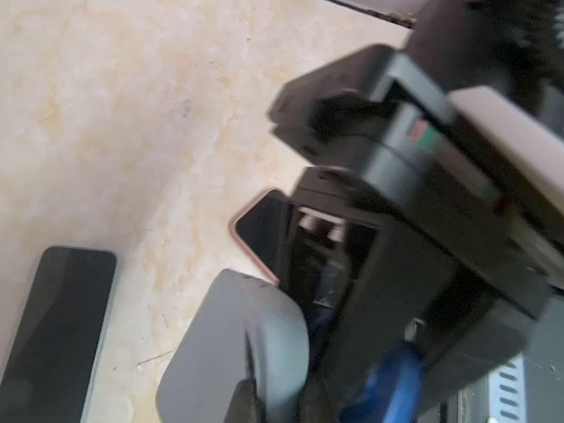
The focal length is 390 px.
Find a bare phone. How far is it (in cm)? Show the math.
Pixel: (52, 360)
Opposite edges: (16, 334), (98, 352)
Apparent size = sqrt((98 - 16)**2 + (352 - 334)**2) = 84 px
Actual size ~ 7.2 cm
Distance = focal length * actual size / apparent size = 390 * 7.2 / 84 = 33.4 cm
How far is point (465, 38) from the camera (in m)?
0.115
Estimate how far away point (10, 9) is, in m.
0.510
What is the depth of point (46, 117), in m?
0.448
